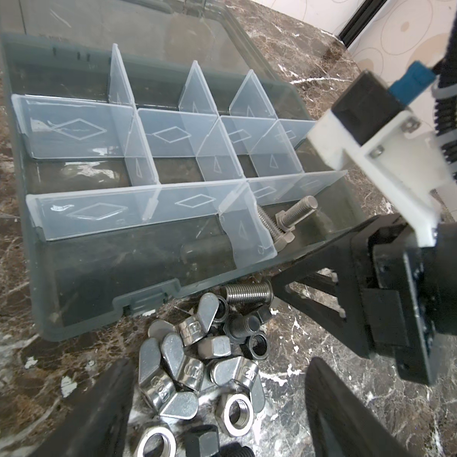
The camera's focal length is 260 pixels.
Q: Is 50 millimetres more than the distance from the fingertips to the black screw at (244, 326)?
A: No
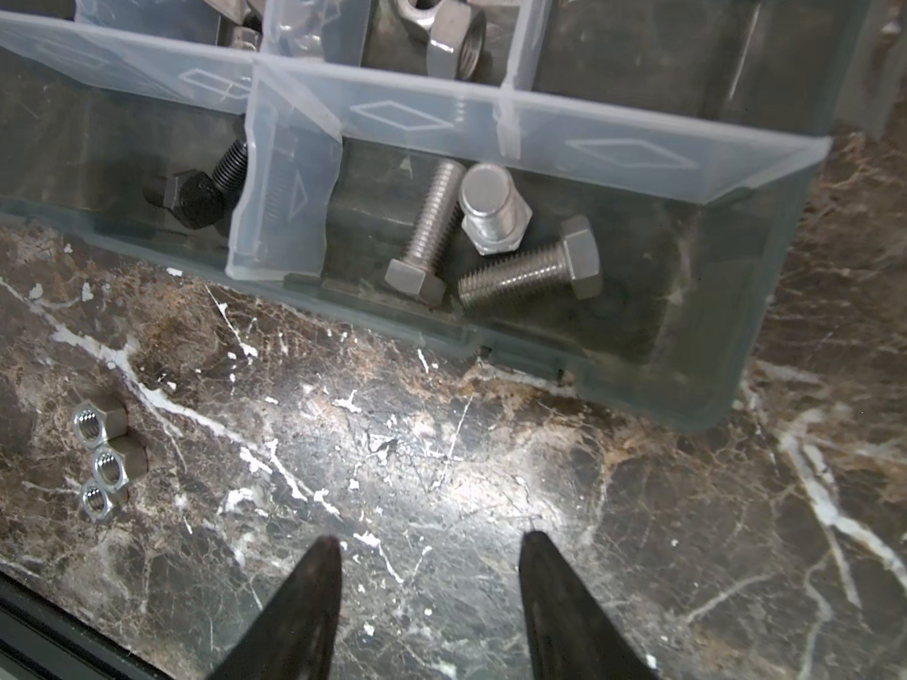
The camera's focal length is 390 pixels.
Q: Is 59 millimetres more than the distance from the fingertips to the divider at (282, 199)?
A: No
